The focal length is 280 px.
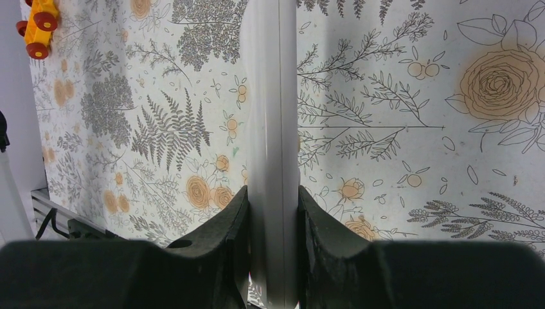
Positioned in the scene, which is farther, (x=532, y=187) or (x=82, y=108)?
(x=82, y=108)

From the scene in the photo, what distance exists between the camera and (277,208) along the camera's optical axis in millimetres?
103

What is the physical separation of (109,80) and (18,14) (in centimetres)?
41.2

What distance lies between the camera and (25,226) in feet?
1.155

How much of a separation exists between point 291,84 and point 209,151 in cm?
22.1

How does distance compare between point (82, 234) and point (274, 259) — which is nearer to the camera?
point (274, 259)

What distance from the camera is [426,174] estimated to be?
193 mm

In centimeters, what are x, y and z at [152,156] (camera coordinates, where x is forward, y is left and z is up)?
(36.3, 16.1, 0.1)

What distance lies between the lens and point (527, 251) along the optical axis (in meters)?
0.032

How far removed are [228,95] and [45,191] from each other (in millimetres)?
624

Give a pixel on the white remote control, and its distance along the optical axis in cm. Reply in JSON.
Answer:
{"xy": [270, 96], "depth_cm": 9.8}

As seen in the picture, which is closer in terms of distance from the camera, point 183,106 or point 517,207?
point 517,207

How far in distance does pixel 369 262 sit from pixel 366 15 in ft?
0.671

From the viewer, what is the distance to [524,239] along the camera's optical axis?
0.170m

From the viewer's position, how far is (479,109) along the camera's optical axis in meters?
0.172

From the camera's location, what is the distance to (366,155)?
214 mm

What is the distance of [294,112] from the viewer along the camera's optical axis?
102 mm

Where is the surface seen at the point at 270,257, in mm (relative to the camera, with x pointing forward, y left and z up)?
(105, 2, -38)
